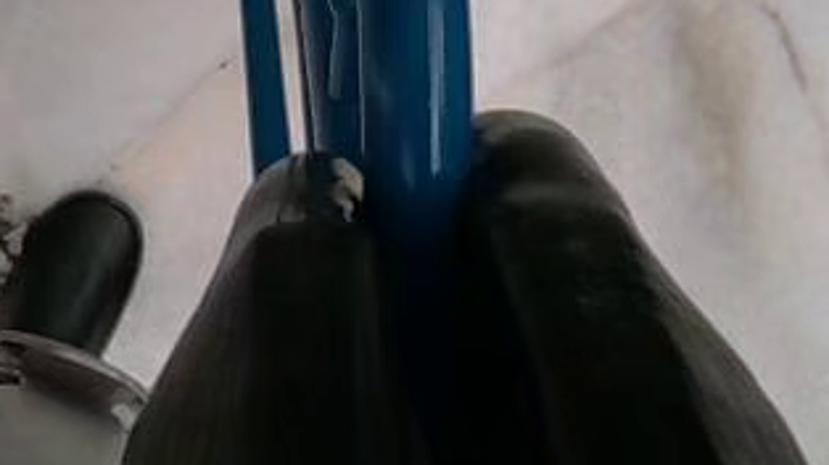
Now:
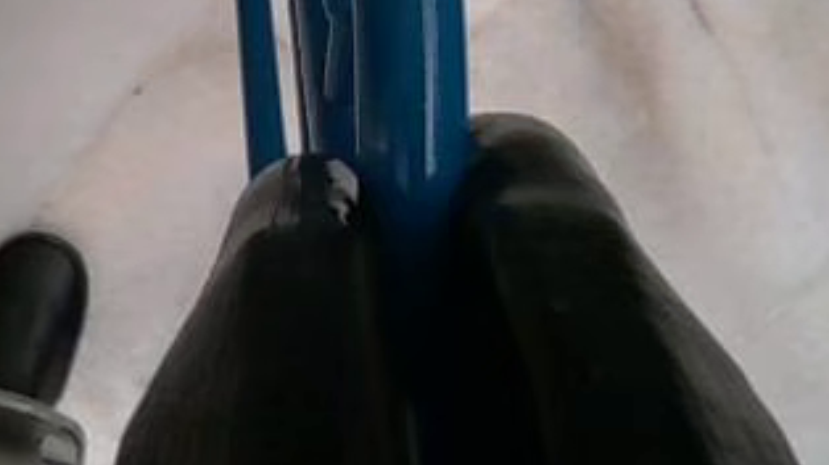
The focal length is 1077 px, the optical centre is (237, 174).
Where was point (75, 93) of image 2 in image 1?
[158, 58]
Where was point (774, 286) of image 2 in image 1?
[827, 352]
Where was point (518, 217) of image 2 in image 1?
on the gripper
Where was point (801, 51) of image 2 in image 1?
out of view
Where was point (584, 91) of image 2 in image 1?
[668, 128]
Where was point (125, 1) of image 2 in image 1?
out of view
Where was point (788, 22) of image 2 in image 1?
out of view
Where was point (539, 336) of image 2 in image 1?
on the gripper
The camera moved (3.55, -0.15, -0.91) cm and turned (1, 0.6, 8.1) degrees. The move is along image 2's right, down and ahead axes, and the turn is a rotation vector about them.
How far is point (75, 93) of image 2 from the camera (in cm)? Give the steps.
Match in image 1: (158, 58)
Lens distortion: small
Corrected for the turn = (158, 58) rotated by (-1, -0.6, -8.1) degrees = (133, 90)
Parallax in x = 133 − 75 = 58 px
Pixels from centre = 133 − 237 = -104 px
Depth = (focal length × move right − pixels from centre × move ahead) ÷ parallax = (1077 × 3.55 − (-104) × (-0.91)) ÷ 58 = (3823.35 − 94.64) ÷ 58 = 3728.71 ÷ 58 = 64.3 cm
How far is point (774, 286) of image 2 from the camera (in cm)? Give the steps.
Match in image 1: (827, 352)
Lens distortion: small
Corrected for the turn = (827, 352) rotated by (-1, -0.6, -8.1) degrees = (834, 286)
Parallax in x = 834 − 774 = 60 px
Pixels from centre = 834 − 237 = 597 px
Depth = (focal length × move right − pixels from centre × move ahead) ÷ parallax = (1077 × 3.55 − 597 × (-0.91)) ÷ 60 = (3823.35 − (-543.27)) ÷ 60 = 4366.62 ÷ 60 = 72.8 cm
